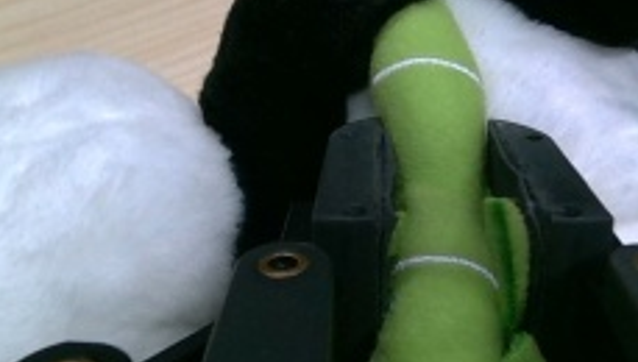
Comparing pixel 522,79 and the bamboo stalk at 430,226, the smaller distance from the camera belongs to the bamboo stalk at 430,226.
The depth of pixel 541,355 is 81 mm.
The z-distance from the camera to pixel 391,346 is 78 mm.
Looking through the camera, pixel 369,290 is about 78 mm away.
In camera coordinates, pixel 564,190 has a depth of 81 mm.
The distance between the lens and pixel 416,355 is 76 mm.
